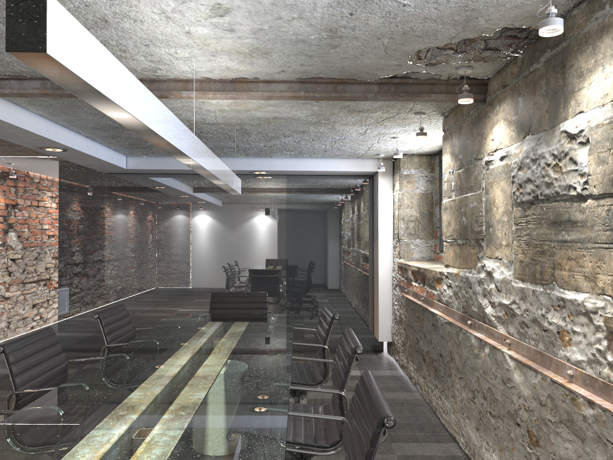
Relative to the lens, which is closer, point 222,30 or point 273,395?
point 273,395

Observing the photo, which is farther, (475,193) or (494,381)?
(475,193)

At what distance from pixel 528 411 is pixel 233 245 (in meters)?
4.20

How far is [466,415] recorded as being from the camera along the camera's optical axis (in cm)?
317

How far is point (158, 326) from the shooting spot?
347 centimetres

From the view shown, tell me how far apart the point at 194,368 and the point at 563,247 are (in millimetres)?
1621

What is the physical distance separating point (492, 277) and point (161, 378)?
1698 mm

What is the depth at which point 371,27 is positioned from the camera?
2.15 meters

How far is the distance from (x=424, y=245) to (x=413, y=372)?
1344 mm

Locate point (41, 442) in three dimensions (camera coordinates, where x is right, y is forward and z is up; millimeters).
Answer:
(-757, 1513, -606)

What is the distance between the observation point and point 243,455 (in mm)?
1436

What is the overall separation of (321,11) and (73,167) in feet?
16.0

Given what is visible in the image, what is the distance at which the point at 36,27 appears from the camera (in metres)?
0.95

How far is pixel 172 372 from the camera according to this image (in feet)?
7.55

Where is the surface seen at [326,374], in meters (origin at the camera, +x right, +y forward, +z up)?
(0.12, 3.20, -0.87)

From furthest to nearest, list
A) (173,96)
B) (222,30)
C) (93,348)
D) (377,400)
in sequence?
(93,348) > (173,96) > (222,30) > (377,400)

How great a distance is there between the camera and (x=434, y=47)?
2.36 meters

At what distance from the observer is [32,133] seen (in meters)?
3.73

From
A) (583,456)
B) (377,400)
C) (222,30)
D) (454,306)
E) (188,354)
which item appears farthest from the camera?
(454,306)

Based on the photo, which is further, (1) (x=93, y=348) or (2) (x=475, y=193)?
(1) (x=93, y=348)

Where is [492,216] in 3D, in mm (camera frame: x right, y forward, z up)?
(967, 2752, 70)

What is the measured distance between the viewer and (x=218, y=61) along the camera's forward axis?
2.57 meters

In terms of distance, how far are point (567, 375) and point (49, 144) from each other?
3905 millimetres
